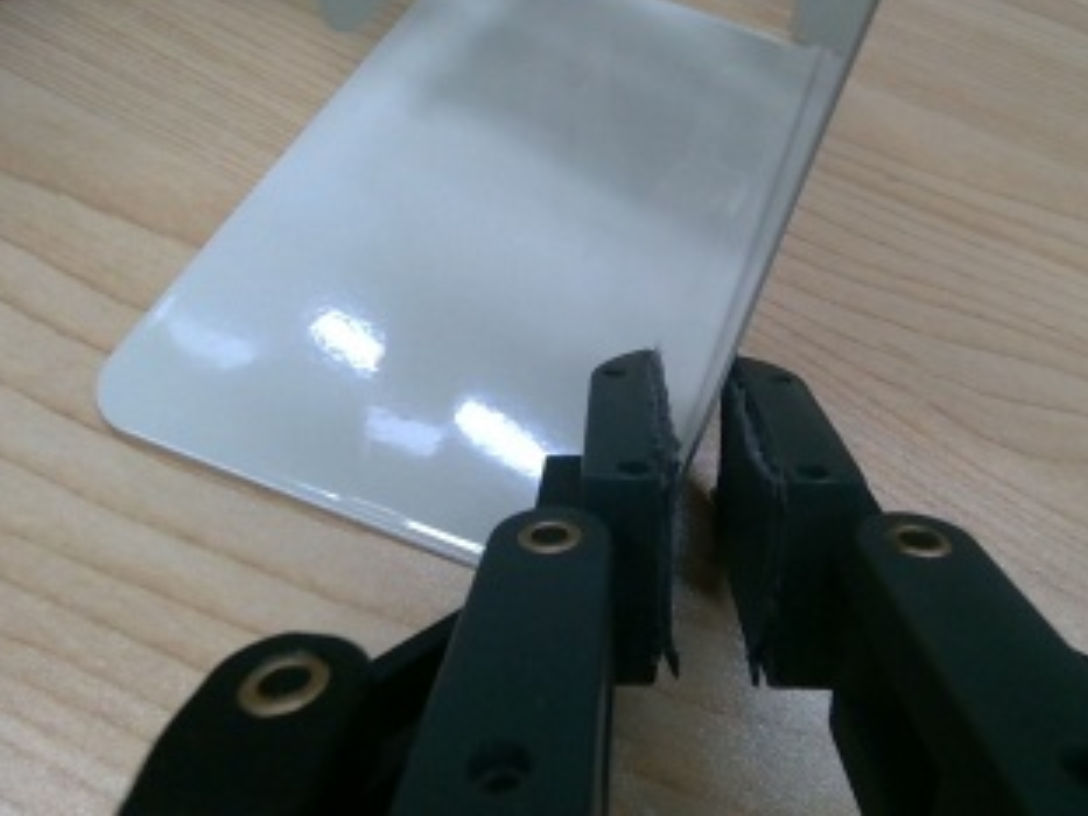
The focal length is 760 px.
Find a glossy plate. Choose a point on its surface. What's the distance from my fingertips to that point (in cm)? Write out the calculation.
Where the fingertips would meet: at (687, 454), depth: about 11.2 cm
Glossy plate: at (509, 225), depth: about 13.7 cm
Forward = object depth - fingertip depth = 13.7 - 11.2 = 2.5 cm
Right of the fingertips: about -3.0 cm
Down from the fingertips: about -3.9 cm
Straight-line distance = sqrt(forward^2 + right^2 + down^2) = sqrt(2.5^2 + (-3.0)^2 + (-3.9)^2) = 5.5 cm
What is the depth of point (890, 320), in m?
0.14
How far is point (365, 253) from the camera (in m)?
0.13
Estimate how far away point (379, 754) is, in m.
0.06
